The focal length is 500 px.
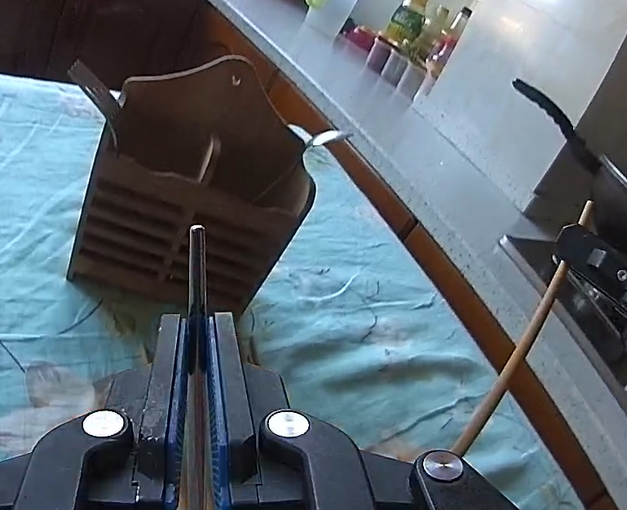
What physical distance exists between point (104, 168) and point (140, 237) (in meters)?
0.059

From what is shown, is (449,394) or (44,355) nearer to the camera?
(44,355)

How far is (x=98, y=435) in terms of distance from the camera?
0.068m

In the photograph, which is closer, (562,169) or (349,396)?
(349,396)

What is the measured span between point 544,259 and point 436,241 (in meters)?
0.195

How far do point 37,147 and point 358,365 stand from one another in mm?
371

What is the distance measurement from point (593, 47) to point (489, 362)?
595 millimetres

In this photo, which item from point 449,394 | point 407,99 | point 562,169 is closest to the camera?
point 449,394

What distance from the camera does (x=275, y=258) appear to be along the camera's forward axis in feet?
1.190

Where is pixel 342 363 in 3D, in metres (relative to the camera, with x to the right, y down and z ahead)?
(0.027, 0.094, 0.434)

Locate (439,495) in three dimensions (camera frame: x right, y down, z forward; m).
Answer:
(0.019, 0.034, 0.064)

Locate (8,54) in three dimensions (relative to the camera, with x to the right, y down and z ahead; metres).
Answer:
(-0.758, -0.508, 1.032)

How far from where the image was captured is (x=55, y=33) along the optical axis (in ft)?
3.491

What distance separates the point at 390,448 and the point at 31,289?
0.303 meters

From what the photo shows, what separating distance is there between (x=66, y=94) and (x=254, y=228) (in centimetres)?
34.8

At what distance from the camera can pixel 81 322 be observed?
0.324 m

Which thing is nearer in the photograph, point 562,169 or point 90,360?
point 90,360

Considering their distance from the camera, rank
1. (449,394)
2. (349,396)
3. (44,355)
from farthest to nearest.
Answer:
(449,394) > (349,396) > (44,355)

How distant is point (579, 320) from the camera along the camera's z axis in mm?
626

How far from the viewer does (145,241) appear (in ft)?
1.099

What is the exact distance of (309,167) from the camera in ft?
2.284

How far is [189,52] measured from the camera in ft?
4.043

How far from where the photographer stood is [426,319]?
557mm
